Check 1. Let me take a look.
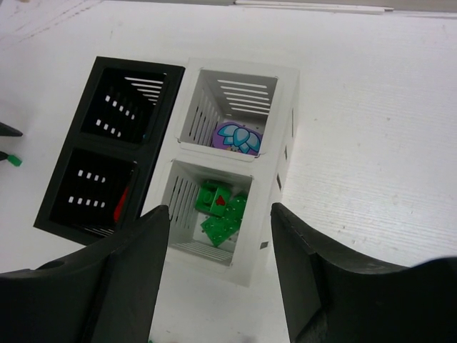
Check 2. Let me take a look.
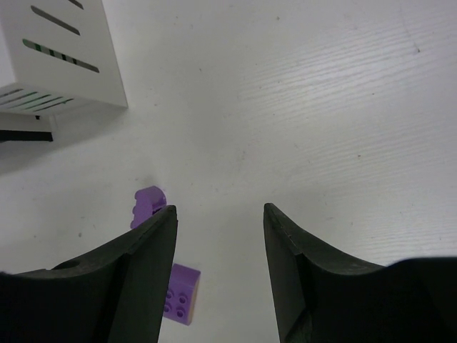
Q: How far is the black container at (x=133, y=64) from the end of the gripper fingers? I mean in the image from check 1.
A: 0.21 metres
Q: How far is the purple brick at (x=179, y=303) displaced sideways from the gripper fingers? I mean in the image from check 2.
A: left 0.05 metres
